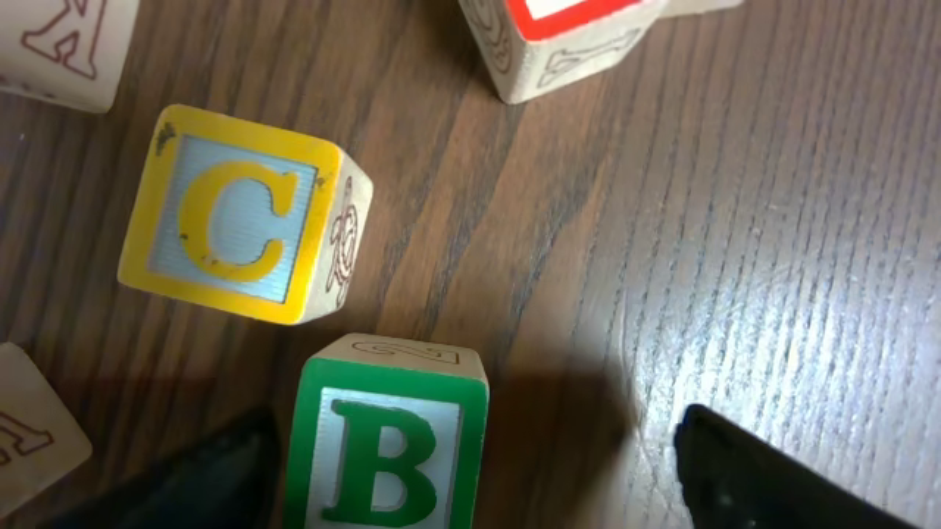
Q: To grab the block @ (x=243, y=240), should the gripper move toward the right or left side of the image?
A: left
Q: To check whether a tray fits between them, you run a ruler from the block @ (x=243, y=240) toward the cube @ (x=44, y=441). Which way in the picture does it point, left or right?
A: left
